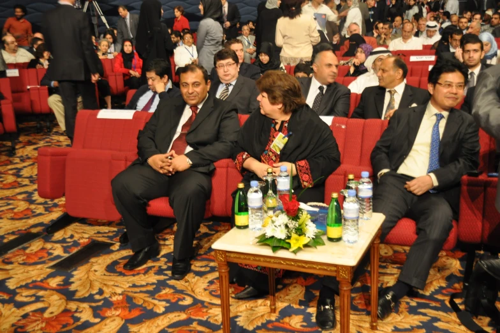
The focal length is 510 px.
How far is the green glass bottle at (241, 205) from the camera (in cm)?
233.2
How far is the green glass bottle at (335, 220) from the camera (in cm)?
209.8
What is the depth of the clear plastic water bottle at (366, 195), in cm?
243.2
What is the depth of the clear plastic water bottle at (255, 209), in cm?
231.6
